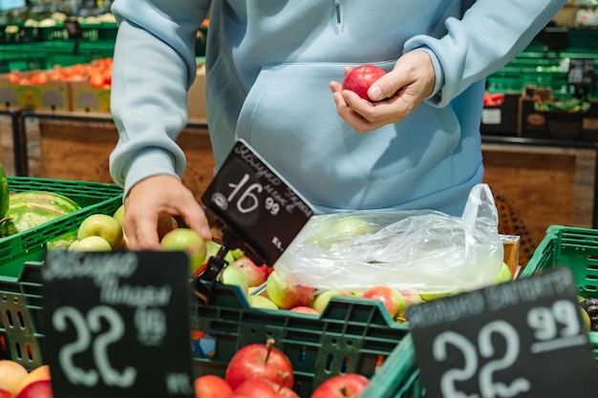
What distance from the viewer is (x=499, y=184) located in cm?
376

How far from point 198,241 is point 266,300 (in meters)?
0.16

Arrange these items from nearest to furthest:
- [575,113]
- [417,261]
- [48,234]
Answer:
[417,261]
[48,234]
[575,113]

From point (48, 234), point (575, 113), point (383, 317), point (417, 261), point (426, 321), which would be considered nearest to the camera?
point (426, 321)

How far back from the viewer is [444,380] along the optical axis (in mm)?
893

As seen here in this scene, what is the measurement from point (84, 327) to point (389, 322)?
16.8 inches

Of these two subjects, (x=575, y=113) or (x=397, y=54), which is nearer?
(x=397, y=54)

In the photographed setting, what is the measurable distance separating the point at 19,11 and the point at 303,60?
7949 millimetres

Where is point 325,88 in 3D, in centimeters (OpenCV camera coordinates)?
(5, -22, 167)

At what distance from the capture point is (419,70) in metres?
1.52

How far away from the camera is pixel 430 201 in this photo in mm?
1762

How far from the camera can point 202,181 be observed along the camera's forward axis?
160 inches

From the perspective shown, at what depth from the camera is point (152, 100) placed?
5.26ft

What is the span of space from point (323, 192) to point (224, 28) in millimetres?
416

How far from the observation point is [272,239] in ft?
4.00

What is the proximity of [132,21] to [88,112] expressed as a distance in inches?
111

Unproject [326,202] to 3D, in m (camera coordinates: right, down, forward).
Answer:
(0.06, 0.01, 1.78)

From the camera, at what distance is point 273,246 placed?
4.00ft

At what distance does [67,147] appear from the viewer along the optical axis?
4.37m

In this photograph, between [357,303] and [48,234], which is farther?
[48,234]

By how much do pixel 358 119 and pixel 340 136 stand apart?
189 millimetres

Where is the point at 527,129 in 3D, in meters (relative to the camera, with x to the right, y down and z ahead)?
(1.04, -0.32, 3.78)

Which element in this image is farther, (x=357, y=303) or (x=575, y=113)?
(x=575, y=113)
